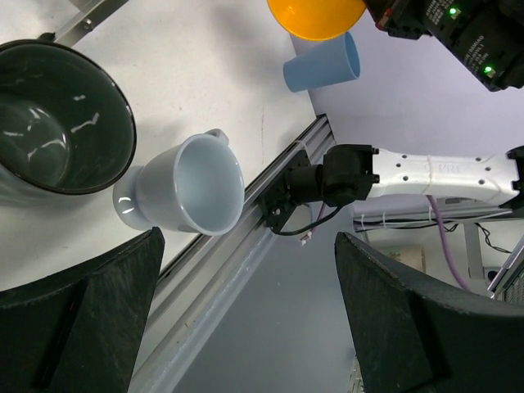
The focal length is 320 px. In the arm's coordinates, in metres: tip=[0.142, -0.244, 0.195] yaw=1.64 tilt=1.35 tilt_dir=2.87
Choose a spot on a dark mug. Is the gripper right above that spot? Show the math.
Dark mug: at (68, 128)
Spot straight below the gripper: (56, 256)
Error right in the picture: about -0.019 m, after correcting for the viewing angle (in raw pixels, the point is right of the landing spot)
Error up in the picture: about 0.097 m
Picture right, in the arm's axes = (cos(yaw), sin(yaw)) = (cos(1.64), sin(1.64)) = (-0.069, 0.998)
Picture up, in the arm's axes = (-sin(yaw), cos(yaw)) = (-0.998, -0.069)
Move = error right * picture right + error up * picture up = -0.019 * (-0.069, 0.998) + 0.097 * (-0.998, -0.069) = (-0.095, -0.026) m
Target = tip + move = (0.142, -0.244) + (-0.095, -0.026) = (0.047, -0.270) m
Length of the move = sqrt((-0.095)^2 + (-0.026)^2) = 0.098 m
Lined up (within 0.02 m)? 0.098 >= 0.02, so no
